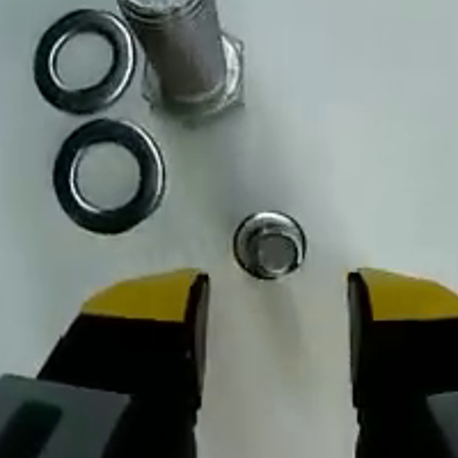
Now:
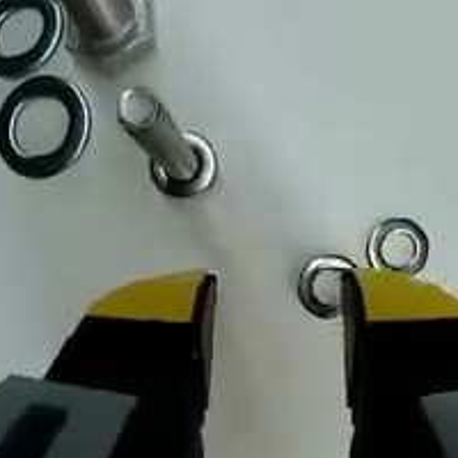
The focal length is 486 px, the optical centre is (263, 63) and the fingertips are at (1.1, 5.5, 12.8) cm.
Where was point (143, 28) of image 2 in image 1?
[234, 87]
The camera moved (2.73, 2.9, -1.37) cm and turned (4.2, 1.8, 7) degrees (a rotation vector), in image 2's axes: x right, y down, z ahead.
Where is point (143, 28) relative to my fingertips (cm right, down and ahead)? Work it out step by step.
Match in image 1: (234, 87)
Lens distortion: small
With the camera's turn undone = (234, 87) rotated by (-4.2, -1.8, -7) degrees = (224, 127)
Disparity in y = 127 - 28 = 99 px
Pixels from centre = 127 - 63 = 64 px
Depth = (focal length · move down - pixels from centre · move ahead) / disparity = (486 · 2.9 - 64 · (-1.37)) / 99 = (1409.4 - (-87.68)) / 99 = 1497.08 / 99 = 15.1 cm
Right of the camera = (x - centre x) · depth / focal length = (143 - 263) · 15.1 / 486 = -3.7 cm
Down from the camera = (y - centre y) · depth / focal length = (28 - 63) · 15.1 / 486 = -1.1 cm
From the fingertips = (right, down, depth) - fingertips = (-3.7, -1.1, 15.1) - (1.1, 5.5, 12.8) = (-4.8, -6.6, 2.3) cm
Would the fingertips close on that exact spot? no
